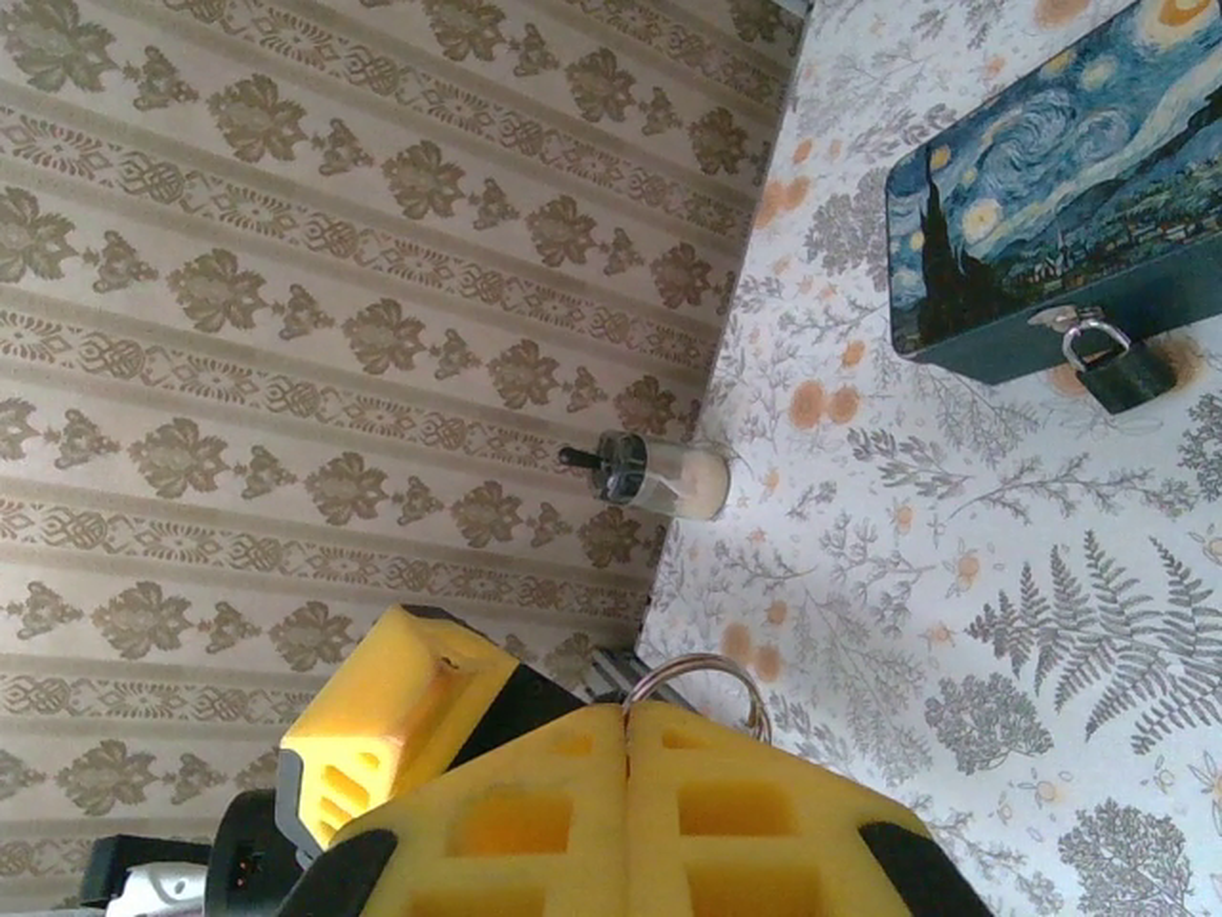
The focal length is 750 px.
**If you ran np.fliplr on the photo, which side would the padlock appear on, left or right? Format: JSON**
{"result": "left"}

**Would the test x > width / 2 evaluate to true for the padlock? Format: JSON**
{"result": "yes"}

